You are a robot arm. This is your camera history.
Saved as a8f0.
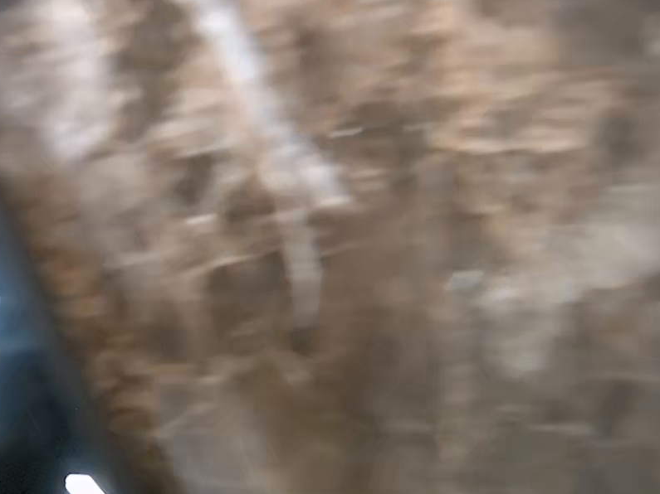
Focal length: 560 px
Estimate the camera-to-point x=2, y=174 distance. It's 0.078 m away.
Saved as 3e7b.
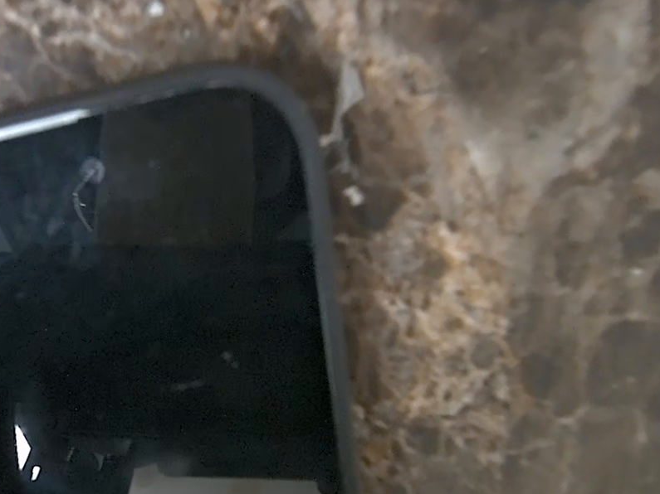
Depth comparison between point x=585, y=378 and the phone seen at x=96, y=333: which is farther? Point x=585, y=378 is farther.
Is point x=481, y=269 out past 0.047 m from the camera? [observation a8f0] yes
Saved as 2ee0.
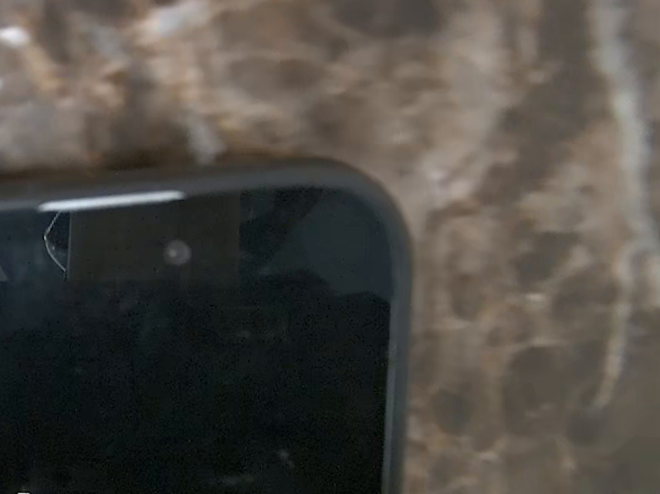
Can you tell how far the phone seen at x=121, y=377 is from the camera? 0.076 m.
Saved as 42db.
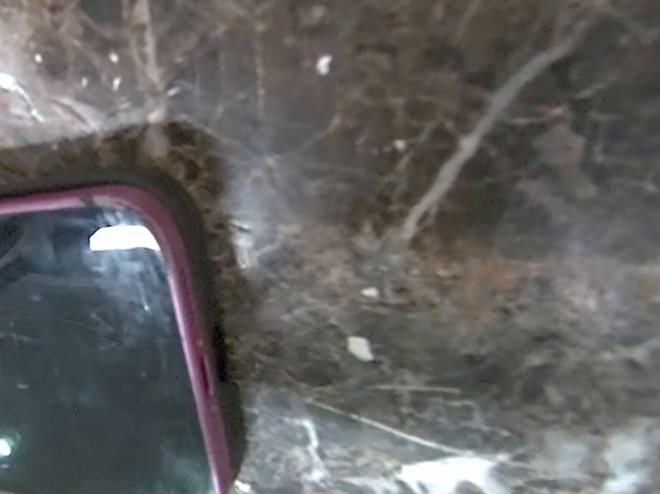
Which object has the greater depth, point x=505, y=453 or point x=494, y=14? Point x=505, y=453 is farther.
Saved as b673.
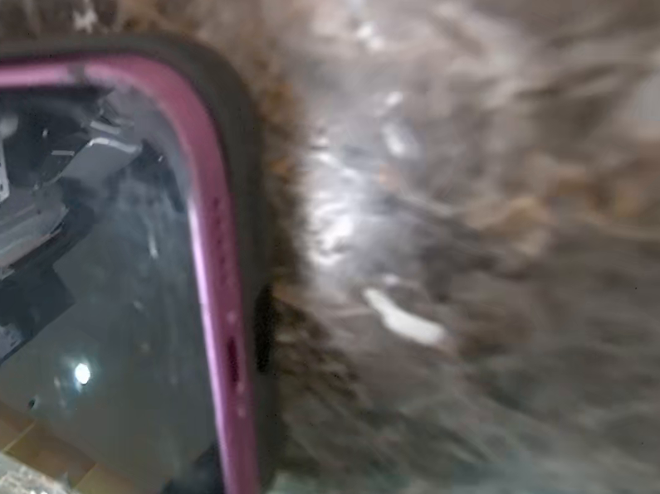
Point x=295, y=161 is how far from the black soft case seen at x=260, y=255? About 0.013 m.
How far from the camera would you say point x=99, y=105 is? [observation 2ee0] Its depth is about 0.070 m.
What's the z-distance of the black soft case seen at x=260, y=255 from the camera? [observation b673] I'd estimate 0.077 m.
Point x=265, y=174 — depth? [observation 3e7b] That's 0.085 m.
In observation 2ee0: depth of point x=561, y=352 It's roughly 0.102 m from the lens.
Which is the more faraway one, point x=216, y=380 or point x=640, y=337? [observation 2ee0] Point x=640, y=337.
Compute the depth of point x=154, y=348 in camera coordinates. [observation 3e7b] Approximately 0.088 m.
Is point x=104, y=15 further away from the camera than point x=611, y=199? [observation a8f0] no
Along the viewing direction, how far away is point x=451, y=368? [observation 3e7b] Its depth is about 0.105 m.
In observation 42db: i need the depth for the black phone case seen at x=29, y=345 I'd say 0.106 m.
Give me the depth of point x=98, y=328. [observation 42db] Looks like 0.102 m.
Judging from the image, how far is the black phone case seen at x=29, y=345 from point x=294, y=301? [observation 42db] Close to 0.057 m.
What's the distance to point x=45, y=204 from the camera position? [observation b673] Roughly 0.071 m from the viewpoint.
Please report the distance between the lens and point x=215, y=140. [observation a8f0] Approximately 0.085 m.
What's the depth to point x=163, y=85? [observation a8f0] Looks like 0.082 m.
